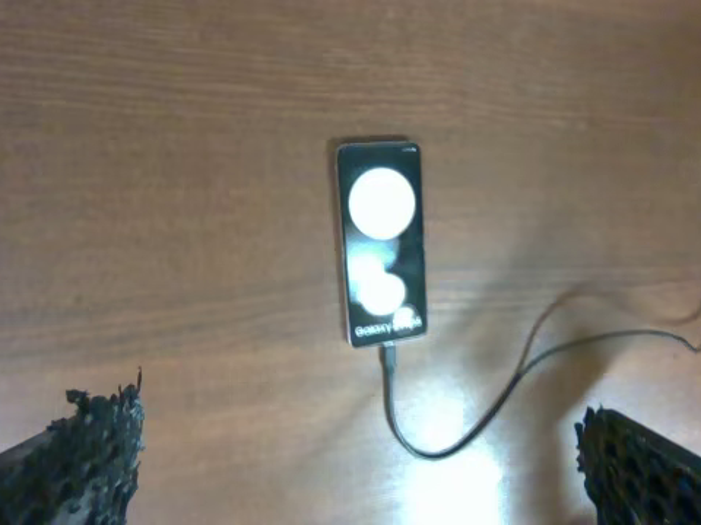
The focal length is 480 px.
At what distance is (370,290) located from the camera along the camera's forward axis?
1.277ft

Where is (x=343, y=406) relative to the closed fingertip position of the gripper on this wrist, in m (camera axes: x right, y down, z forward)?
(-0.008, 0.089, 0.309)

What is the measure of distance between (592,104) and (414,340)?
277 mm

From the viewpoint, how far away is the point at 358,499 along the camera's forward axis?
1.386 ft

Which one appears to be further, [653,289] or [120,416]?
[653,289]

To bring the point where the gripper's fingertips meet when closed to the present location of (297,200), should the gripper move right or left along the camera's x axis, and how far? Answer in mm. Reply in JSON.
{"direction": "left", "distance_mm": 44}

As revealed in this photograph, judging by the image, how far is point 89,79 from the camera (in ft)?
1.04

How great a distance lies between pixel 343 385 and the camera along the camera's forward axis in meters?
0.40

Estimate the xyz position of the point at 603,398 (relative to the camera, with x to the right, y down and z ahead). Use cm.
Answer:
(27.1, 14.6, 49.3)

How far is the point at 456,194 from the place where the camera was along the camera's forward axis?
0.41 metres

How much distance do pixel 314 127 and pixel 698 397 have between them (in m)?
0.54

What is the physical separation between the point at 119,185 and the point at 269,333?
0.495ft

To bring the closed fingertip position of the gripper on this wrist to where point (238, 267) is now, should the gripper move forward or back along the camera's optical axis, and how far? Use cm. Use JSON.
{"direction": "forward", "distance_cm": 26.7}

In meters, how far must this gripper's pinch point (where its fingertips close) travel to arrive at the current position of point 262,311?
0.29

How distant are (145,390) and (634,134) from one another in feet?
1.62

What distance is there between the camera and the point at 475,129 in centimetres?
40.3

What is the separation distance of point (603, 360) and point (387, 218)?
29.2 cm

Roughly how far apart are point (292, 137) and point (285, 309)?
133 mm

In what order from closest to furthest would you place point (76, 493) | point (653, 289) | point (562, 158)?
point (76, 493), point (562, 158), point (653, 289)

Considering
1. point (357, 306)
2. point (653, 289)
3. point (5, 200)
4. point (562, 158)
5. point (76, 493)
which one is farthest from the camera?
point (653, 289)

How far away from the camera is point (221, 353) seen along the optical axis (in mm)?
367

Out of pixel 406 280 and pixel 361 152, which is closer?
pixel 361 152

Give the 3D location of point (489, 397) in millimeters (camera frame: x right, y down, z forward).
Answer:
(134, 129, 448)

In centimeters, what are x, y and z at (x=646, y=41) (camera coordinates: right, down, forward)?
(28.5, -21.3, 44.2)

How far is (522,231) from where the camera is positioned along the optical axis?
0.43m

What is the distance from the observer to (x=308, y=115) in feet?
1.18

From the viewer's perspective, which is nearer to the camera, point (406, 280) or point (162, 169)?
point (162, 169)
